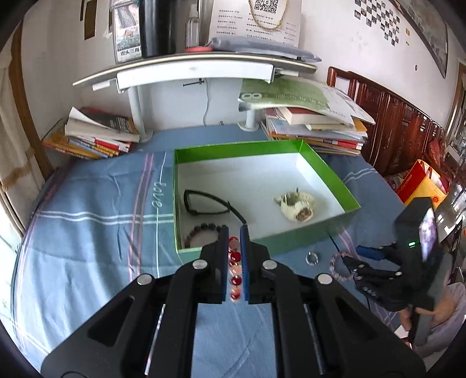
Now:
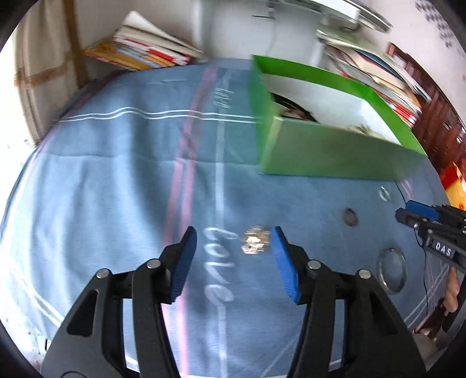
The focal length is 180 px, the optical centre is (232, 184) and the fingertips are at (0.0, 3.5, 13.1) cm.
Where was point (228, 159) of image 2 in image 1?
[163, 262]
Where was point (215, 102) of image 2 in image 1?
[153, 201]
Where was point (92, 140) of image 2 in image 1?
[67, 243]
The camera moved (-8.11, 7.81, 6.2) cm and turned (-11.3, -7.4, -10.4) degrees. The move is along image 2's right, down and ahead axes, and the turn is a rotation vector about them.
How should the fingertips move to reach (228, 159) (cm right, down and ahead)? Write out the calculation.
In image 1: (163, 262)
Lens distortion: too large to triangulate
Depth by eye: about 20.2 cm
Right of the camera = (x - centre x) * depth / focal length = (228 - 232) * 20.2 / 180 = -0.4 cm
Down from the camera = (y - centre y) * depth / focal length = (159 - 184) * 20.2 / 180 = -2.8 cm
Offset = (right, down, depth) - fingertips = (-0.4, -2.8, 20.2) - (0.0, 3.5, 13.1) = (-0.4, -6.3, 7.1) cm
Between the fingers? no
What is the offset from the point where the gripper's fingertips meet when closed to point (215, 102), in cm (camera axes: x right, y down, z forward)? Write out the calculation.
In image 1: (153, 201)
Lens distortion: too large to triangulate
Depth by eye: about 27.1 cm
Right of the camera: about -2.8 cm
Down from the camera: about -13.5 cm
Offset = (right, down, depth) - fingertips = (-2.8, -13.5, 27.1) - (0.0, 3.5, 13.1) = (-2.8, -17.0, 14.0) cm
Between the fingers? no
